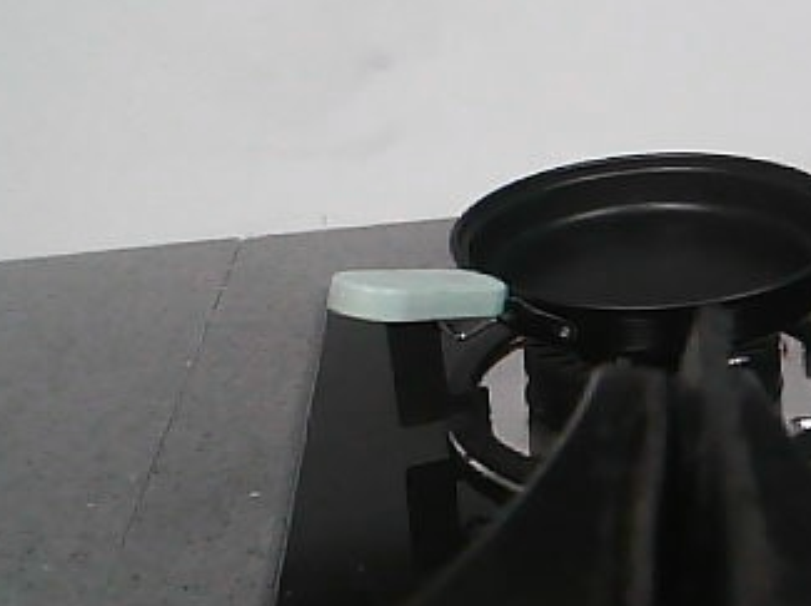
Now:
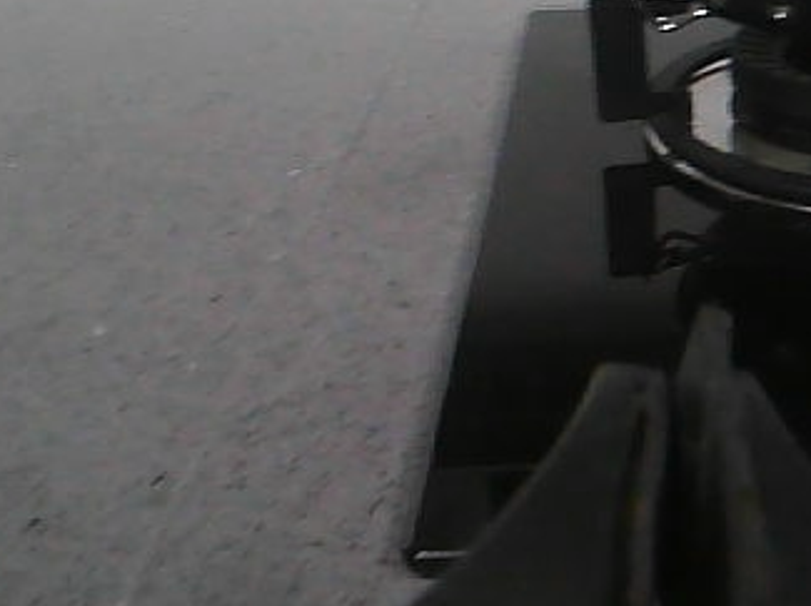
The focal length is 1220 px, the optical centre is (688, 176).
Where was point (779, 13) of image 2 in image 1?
[564, 332]
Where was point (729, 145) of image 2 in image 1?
[525, 440]
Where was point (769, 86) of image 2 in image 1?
[559, 384]
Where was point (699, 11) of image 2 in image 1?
[491, 321]
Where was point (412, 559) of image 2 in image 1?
out of view
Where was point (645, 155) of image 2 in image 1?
[446, 452]
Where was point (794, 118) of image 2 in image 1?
hidden
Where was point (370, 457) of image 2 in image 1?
out of view
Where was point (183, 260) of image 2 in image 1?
out of view
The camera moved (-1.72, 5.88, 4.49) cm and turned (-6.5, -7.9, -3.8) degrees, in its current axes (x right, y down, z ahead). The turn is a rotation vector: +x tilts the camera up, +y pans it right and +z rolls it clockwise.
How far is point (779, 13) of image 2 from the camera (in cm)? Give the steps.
In image 1: (564, 332)
Lens distortion: small
Without the rotation = (564, 332) rotated by (6.5, 7.9, 3.8) degrees = (728, 189)
Parallax in y = 189 - 13 = 176 px
Pixels from centre = 189 - 176 = 13 px
Depth = (focal length × move down - pixels from centre × move ahead) / parallax = (1220 × 5.88 - 13 × 4.49) / 176 = (7173.6 - 58.37) / 176 = 7115.23 / 176 = 40.4 cm
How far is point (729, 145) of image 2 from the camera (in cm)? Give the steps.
In image 1: (525, 440)
Lens distortion: small
Without the rotation = (525, 440) rotated by (6.5, 7.9, 3.8) degrees = (683, 291)
Parallax in y = 291 - 145 = 146 px
Pixels from centre = 291 - 176 = 115 px
Depth = (focal length × move down - pixels from centre × move ahead) / parallax = (1220 × 5.88 - 115 × 4.49) / 146 = (7173.6 - 516.35) / 146 = 6657.25 / 146 = 45.6 cm
